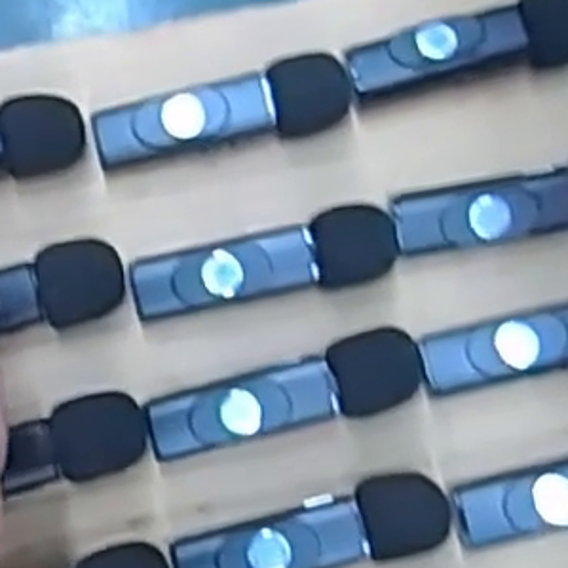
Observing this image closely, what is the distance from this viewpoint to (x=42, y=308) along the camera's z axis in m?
0.271

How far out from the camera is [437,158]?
0.989 feet

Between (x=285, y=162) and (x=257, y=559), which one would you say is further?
(x=285, y=162)

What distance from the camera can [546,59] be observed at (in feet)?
0.974

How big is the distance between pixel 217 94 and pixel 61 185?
0.047m

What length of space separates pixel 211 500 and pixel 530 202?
10.6 cm

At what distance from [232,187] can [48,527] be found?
97 millimetres

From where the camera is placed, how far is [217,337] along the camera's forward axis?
28.8 centimetres

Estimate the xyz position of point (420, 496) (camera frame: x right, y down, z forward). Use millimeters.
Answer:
(32, 50, 271)

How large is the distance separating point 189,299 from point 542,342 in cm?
8.4

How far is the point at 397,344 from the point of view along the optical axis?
0.905 feet

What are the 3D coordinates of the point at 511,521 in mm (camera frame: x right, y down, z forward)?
(52, 55, 271)

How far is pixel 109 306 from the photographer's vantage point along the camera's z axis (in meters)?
0.280

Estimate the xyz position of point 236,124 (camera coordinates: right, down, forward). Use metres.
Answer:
(-0.012, -0.039, 0.282)

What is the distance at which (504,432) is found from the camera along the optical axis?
287 millimetres

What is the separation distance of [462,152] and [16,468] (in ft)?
0.455

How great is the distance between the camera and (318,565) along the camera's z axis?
0.267 meters

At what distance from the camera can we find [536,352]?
0.897 ft

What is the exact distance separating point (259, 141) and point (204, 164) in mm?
15

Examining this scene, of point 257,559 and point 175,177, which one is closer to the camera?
point 257,559
